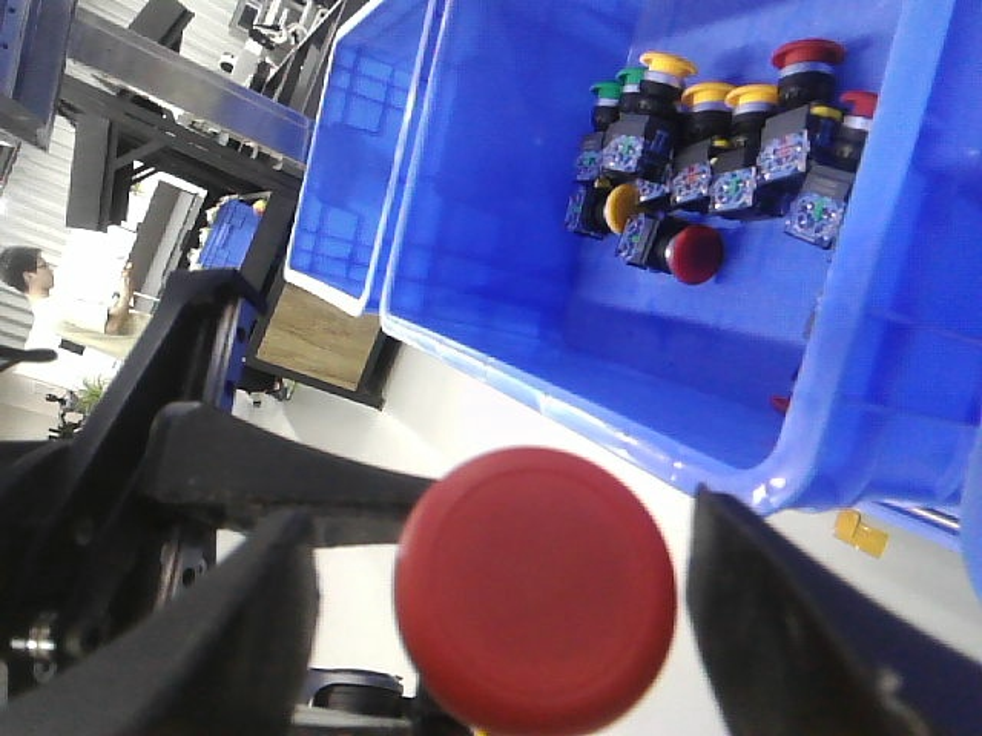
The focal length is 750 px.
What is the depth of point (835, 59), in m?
0.422
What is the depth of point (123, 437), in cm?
16.5
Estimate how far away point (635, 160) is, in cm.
50.3
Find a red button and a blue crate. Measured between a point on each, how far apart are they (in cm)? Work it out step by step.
Red button: pixel (537, 581), depth ≈ 9.9 cm
Blue crate: pixel (655, 367), depth ≈ 52.7 cm
Gap in the image plane ≈ 11.3 cm
Depth gap = 52.7 - 9.9 = 42.8 cm
Total distance = √(gap in the image plane² + depth gap²) = √(11.3² + 42.8²) = 44.3 cm
